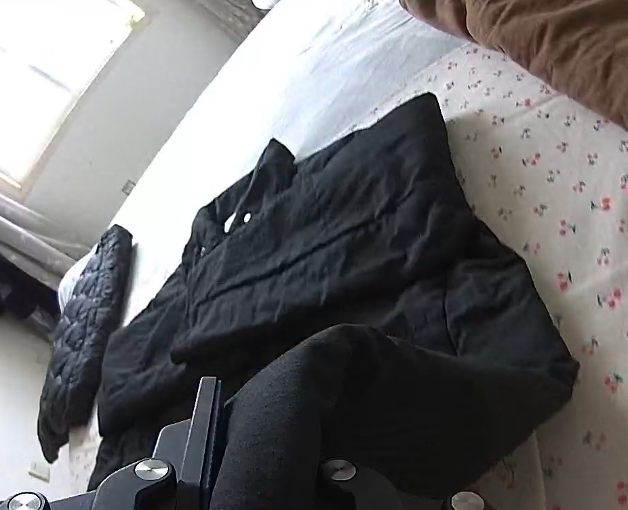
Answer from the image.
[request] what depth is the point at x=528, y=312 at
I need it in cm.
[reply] About 24.8 centimetres.
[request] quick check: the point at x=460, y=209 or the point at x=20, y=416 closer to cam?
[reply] The point at x=460, y=209, by the look of it.
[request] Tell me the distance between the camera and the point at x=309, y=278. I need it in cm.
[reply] The point at x=309, y=278 sits about 38.1 centimetres away.
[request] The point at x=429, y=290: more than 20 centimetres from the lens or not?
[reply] Yes.
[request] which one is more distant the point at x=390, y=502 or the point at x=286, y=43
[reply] The point at x=286, y=43, I'd say.
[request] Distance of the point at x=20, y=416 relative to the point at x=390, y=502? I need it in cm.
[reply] Around 201.9 centimetres.
